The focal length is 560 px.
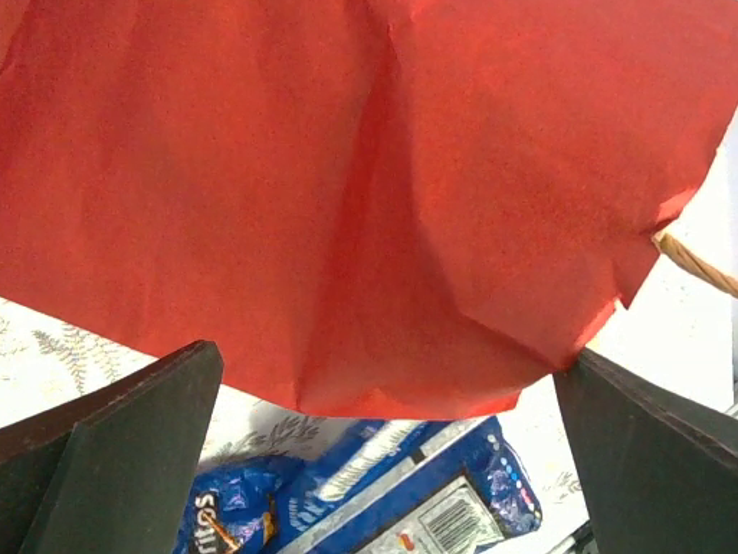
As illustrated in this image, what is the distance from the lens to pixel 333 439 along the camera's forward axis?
0.424 m

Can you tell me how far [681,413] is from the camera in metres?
0.091

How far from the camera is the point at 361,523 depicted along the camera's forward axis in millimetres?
366

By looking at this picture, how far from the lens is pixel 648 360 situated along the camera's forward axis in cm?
62.3

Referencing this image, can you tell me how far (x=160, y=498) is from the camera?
0.114 meters

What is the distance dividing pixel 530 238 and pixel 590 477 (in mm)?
61

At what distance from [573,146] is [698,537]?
10.0cm

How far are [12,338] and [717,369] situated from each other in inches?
30.25

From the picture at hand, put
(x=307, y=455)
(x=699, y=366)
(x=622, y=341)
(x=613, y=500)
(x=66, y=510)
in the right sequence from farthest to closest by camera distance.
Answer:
(x=699, y=366)
(x=622, y=341)
(x=307, y=455)
(x=613, y=500)
(x=66, y=510)

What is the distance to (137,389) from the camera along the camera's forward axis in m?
0.107

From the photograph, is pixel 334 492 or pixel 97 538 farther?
pixel 334 492

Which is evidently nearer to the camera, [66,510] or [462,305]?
[66,510]

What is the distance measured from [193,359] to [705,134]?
0.480 ft

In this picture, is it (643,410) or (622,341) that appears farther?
(622,341)

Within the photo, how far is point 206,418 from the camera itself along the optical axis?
0.142 meters

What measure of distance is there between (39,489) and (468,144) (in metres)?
0.123

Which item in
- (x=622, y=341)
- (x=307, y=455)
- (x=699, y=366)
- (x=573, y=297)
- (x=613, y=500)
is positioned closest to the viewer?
(x=613, y=500)

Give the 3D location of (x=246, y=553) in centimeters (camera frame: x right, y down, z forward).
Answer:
(-7.6, 17.3, 35.3)

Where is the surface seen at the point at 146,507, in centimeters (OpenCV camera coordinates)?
(-4.2, 4.4, 10.8)

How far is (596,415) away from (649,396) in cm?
2.1

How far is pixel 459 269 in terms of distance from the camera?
0.491 ft

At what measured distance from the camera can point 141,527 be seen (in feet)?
0.349

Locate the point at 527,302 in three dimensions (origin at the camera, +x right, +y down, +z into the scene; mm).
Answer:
(42, 7, 145)
